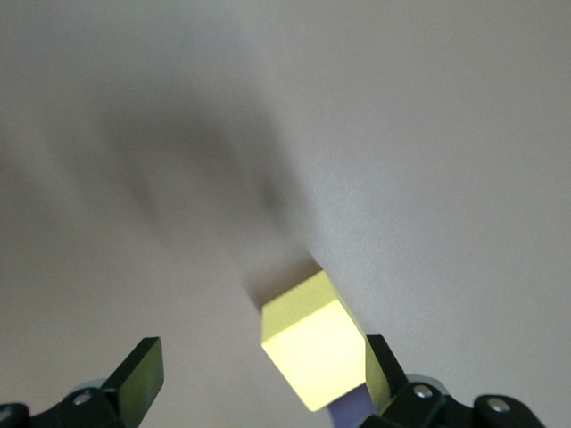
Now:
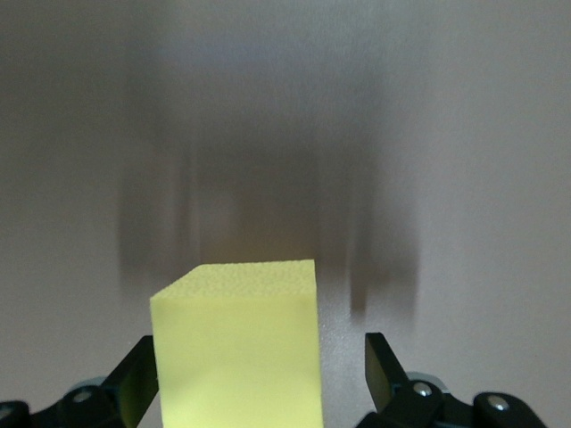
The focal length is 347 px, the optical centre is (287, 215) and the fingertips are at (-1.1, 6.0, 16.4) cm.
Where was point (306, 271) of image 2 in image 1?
[325, 283]
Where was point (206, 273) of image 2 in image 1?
[273, 312]
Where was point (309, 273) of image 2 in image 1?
[327, 284]
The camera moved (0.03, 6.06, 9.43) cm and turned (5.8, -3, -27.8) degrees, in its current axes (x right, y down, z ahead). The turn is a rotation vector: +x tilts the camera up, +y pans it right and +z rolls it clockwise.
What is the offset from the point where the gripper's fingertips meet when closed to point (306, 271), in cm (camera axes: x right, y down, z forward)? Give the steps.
In image 1: (325, 283)
Lens distortion: small
Corrected for the turn = (325, 283) rotated by (-5.8, 3, 27.8) degrees = (298, 334)
Shift in y = 334 − 271 = 63 px
Pixels from centre = 334 − 215 = 119 px
Depth = (focal length × move down − pixels from centre × move ahead) ÷ shift = (347 × 6.06 − 119 × 9.43) ÷ 63 = (2102.82 − 1122.17) ÷ 63 = 980.65 ÷ 63 = 15.6 cm
Right of the camera = (x − centre x) × depth ÷ focal length = (306 − 287) × 15.6 ÷ 347 = 0.9 cm
Down from the camera = (y − centre y) × depth ÷ focal length = (271 − 215) × 15.6 ÷ 347 = 2.5 cm
From the fingertips = (right, down, depth) − fingertips = (0.9, 2.5, 15.6) − (-1.1, 6.0, 16.4) = (2.0, -3.5, -0.8) cm
Would closing now pinch that exact spot? no
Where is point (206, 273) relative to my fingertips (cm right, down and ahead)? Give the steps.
In image 1: (273, 312)
Lens distortion: small
Corrected for the turn = (273, 312) rotated by (-5.8, 3, 27.8) degrees = (237, 335)
Shift in y = 335 − 273 = 62 px
Pixels from centre = 335 − 215 = 120 px
Depth = (focal length × move down − pixels from centre × move ahead) ÷ shift = (347 × 6.06 − 120 × 9.43) ÷ 62 = (2102.82 − 1131.6) ÷ 62 = 971.22 ÷ 62 = 15.7 cm
Right of the camera = (x − centre x) × depth ÷ focal length = (206 − 287) × 15.7 ÷ 347 = -3.7 cm
Down from the camera = (y − centre y) × depth ÷ focal length = (273 − 215) × 15.7 ÷ 347 = 2.6 cm
From the fingertips = (right, down, depth) − fingertips = (-3.7, 2.6, 15.7) − (-1.1, 6.0, 16.4) = (-2.6, -3.4, -0.7) cm
Would closing now pinch that exact spot? no
